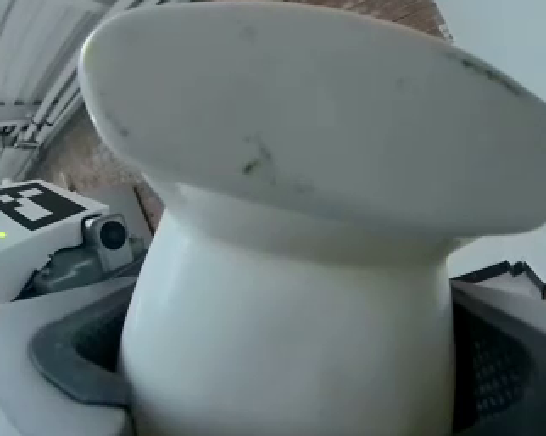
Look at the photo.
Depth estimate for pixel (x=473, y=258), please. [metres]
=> 1.35 m.
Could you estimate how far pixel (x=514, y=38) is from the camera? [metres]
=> 0.52 m.
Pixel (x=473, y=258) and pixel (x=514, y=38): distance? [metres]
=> 1.26 m.
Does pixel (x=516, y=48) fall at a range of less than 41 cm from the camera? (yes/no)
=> No.
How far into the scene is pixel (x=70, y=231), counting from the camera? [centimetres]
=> 12 cm.
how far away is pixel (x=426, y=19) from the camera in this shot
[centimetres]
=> 99 cm.
